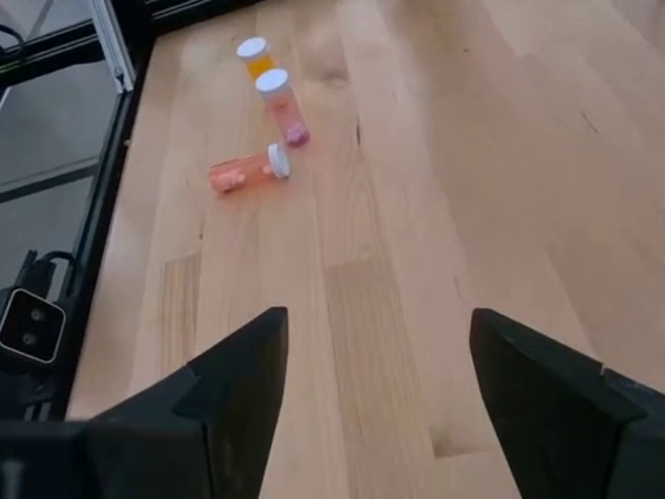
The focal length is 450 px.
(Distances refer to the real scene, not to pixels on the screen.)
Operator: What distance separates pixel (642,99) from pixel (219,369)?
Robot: It comes to 36.6 cm.
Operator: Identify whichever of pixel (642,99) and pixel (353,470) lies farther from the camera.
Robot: It would be pixel (642,99).
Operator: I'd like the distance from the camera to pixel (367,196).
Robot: 33.5 cm or so.
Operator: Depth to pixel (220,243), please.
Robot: It's about 35.0 cm away.
